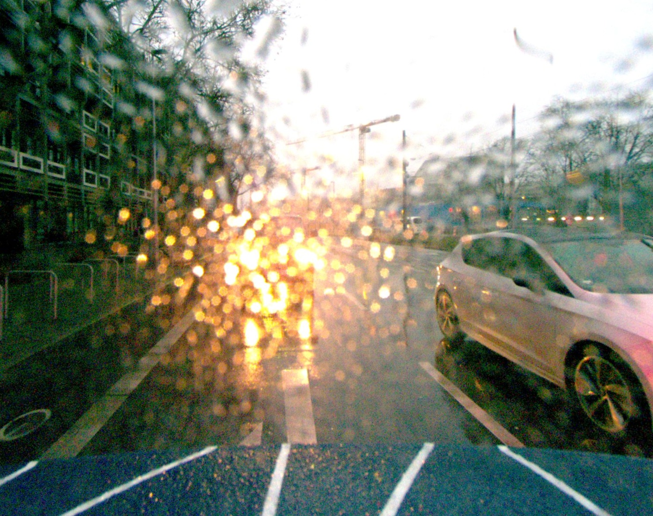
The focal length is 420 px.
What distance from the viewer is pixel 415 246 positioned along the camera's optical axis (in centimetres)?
2819

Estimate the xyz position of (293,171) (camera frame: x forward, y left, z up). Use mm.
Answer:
(62067, 5218, 12905)

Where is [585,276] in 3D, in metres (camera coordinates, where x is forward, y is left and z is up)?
(4.93, -2.79, -0.19)

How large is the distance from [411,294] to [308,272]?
2461 millimetres

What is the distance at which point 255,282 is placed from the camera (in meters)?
9.54

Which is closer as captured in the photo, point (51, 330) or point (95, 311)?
point (51, 330)

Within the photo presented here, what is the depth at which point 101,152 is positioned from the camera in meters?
32.3

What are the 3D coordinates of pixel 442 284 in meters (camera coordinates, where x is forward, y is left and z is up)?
(5.87, -1.52, -0.34)

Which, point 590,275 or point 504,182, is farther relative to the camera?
point 504,182

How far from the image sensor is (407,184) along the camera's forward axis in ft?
110

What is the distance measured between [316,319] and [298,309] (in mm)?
964

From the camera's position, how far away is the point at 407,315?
26.3ft

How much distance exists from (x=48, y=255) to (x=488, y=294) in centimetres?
2481

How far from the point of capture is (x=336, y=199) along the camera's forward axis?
68.0 meters

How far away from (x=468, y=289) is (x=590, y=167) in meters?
76.1

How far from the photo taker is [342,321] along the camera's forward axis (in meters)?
7.43

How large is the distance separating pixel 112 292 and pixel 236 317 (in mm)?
5045

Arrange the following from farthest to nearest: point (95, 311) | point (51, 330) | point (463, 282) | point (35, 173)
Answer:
point (35, 173)
point (95, 311)
point (51, 330)
point (463, 282)

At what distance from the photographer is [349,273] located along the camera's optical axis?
1429 centimetres

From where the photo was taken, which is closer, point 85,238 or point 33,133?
point 33,133

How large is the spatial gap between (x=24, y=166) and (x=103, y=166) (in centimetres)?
1158

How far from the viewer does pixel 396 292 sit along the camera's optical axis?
34.2ft

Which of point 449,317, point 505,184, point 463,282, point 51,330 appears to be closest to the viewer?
point 463,282
